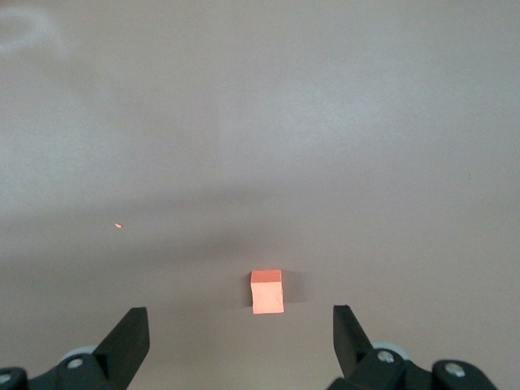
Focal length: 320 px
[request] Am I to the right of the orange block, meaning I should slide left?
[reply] No
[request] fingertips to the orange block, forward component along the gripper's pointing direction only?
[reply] 0.408 meters
